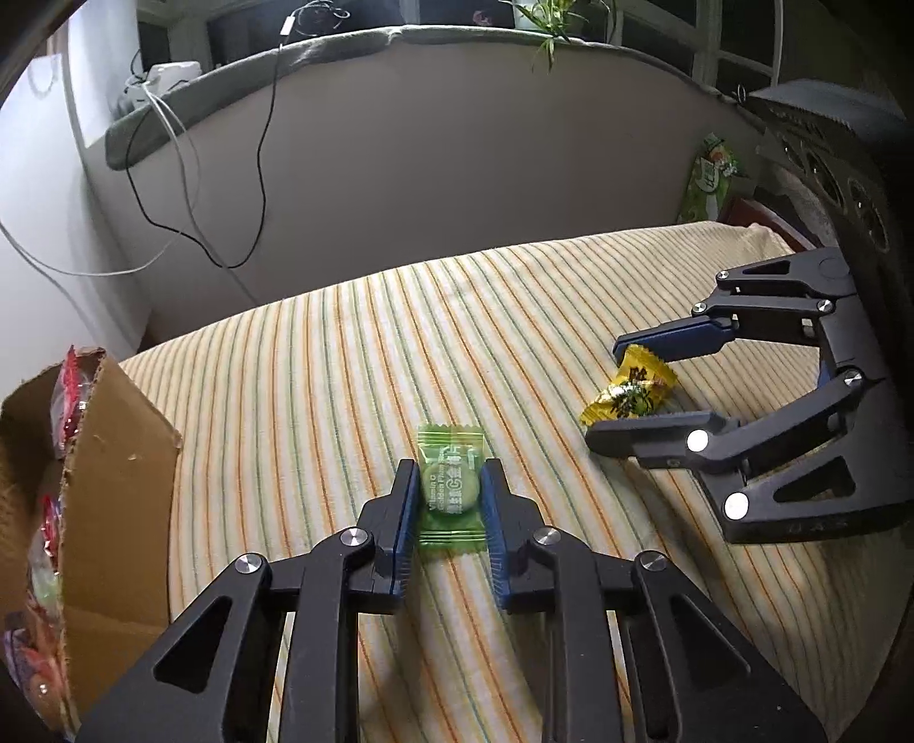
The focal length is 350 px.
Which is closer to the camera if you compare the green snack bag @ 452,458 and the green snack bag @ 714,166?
The green snack bag @ 452,458.

